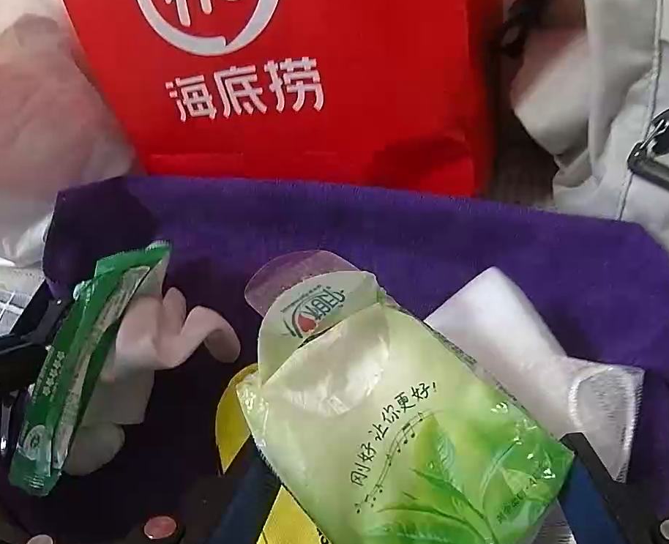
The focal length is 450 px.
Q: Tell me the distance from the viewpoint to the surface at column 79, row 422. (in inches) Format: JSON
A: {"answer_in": 6.2}
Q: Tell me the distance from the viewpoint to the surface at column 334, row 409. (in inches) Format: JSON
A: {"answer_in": 3.8}
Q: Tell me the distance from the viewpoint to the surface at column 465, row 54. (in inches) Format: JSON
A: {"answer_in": 6.5}
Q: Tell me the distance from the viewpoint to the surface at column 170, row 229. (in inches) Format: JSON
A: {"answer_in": 11.1}
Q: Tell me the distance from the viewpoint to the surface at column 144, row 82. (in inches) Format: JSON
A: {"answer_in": 9.0}
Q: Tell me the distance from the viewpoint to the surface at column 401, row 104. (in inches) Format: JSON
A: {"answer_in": 7.4}
